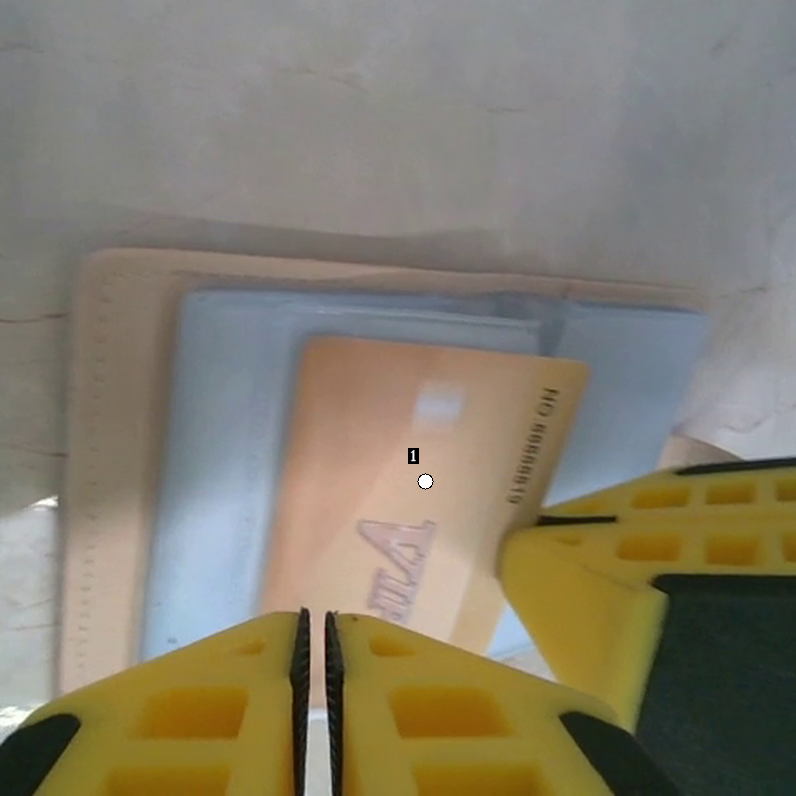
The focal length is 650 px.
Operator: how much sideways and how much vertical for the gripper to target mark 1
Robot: 21 millimetres to the right, 3 millimetres up.
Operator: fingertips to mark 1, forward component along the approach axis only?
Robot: About 38 millimetres.
